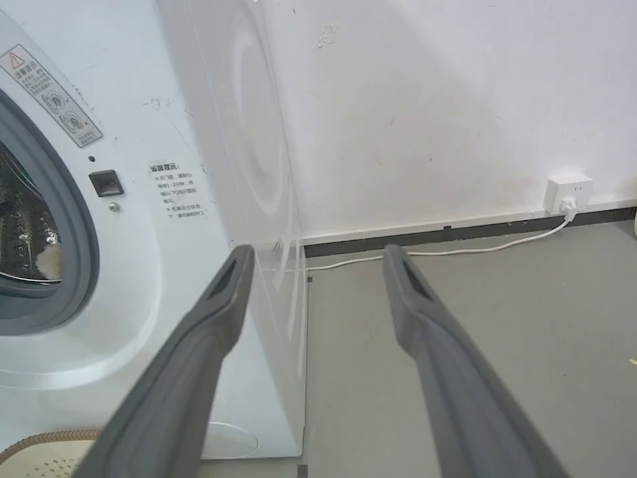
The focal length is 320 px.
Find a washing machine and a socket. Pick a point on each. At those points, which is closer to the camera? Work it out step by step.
Washing machine: pixel (82, 110), depth ≈ 23.9 cm
Socket: pixel (566, 184), depth ≈ 78.2 cm
Comparison: 23.9 < 78.2
Closer: washing machine
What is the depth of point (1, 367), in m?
0.41
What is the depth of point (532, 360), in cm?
57.9
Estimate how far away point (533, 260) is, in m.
0.78
